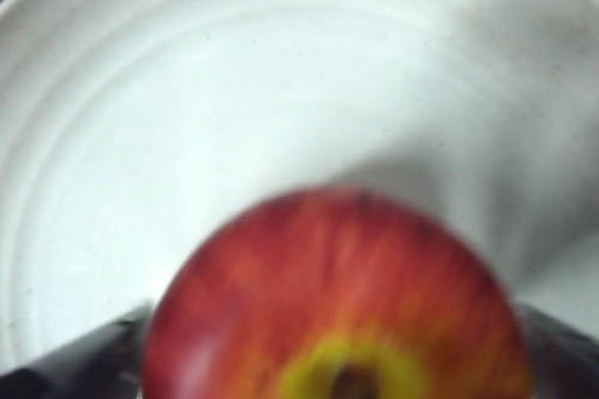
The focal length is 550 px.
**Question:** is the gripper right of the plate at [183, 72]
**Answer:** Yes

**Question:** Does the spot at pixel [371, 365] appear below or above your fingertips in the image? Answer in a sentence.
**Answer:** The spot at pixel [371, 365] appears below the fingertips in the image.

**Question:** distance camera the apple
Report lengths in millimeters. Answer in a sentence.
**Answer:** That's 83 millimetres.

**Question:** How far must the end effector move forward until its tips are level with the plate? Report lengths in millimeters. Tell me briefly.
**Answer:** Around 24 millimetres to go.

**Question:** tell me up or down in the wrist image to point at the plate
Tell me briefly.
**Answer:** In the picture, up.

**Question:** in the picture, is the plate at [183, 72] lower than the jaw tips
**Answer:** No.

